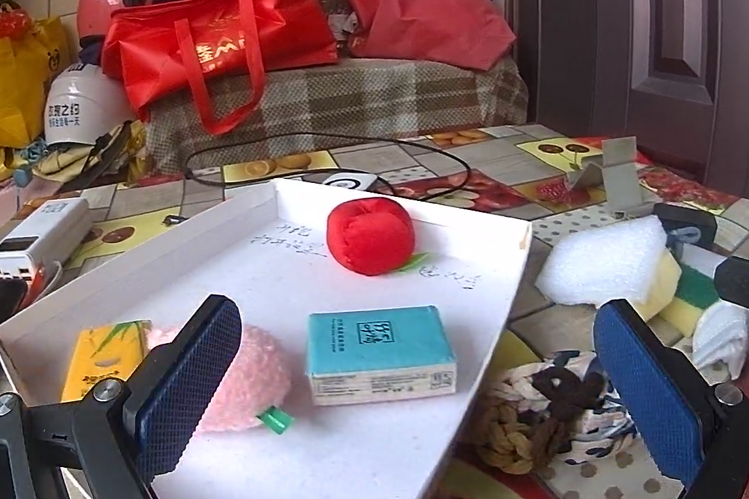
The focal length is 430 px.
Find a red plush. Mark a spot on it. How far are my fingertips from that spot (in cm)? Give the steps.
Where the fingertips would meet: pixel (416, 298), depth ≈ 13.1 cm
Red plush: pixel (371, 234), depth ≈ 29.7 cm
Forward = object depth - fingertip depth = 29.7 - 13.1 = 16.6 cm
Right of the fingertips ≈ -3.2 cm
Down from the fingertips ≈ -0.1 cm
Straight-line distance = √(forward² + right² + down²) = √(16.6² + (-3.2)² + (-0.1)²) = 16.9 cm
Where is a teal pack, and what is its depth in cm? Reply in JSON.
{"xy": [381, 357], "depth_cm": 19.4}
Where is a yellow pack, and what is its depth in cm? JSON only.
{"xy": [100, 357], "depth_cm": 16.5}
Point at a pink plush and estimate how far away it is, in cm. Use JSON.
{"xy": [253, 375], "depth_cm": 17.2}
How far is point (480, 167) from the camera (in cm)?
56.6
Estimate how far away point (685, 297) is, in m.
0.238
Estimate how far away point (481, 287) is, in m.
0.301
